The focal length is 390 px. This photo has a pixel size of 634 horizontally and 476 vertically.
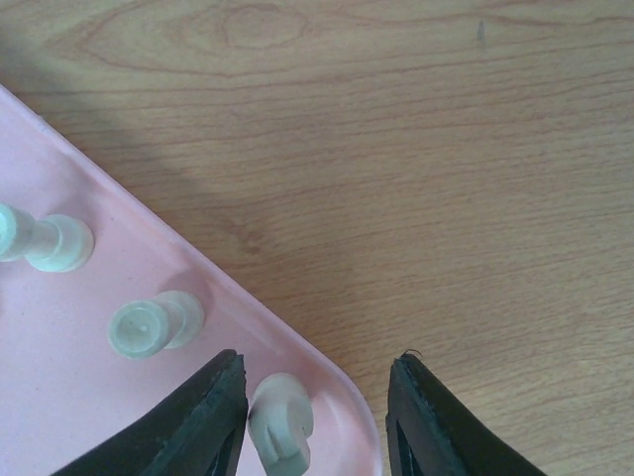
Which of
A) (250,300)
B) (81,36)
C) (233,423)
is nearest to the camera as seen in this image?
(233,423)

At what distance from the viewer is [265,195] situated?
0.411ft

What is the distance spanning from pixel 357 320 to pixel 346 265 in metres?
0.018

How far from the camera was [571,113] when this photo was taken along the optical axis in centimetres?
13.6

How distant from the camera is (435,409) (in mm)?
65

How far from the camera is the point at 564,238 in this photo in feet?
0.425

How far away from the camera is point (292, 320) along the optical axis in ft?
0.396

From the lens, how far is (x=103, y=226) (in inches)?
4.63

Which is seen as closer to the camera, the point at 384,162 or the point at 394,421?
the point at 394,421

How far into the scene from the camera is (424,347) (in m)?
0.122

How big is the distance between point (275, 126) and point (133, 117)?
4.7 cm

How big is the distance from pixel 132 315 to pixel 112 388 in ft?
0.134

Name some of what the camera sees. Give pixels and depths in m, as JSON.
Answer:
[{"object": "pink tray", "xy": [69, 398], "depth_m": 0.111}]

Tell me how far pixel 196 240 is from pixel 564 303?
0.121m

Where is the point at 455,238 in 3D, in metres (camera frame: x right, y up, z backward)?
(0.045, 0.000, -0.127)

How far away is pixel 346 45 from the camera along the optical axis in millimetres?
134

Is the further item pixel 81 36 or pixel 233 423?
pixel 81 36

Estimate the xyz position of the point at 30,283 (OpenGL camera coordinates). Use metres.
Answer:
(-0.086, -0.014, -0.115)
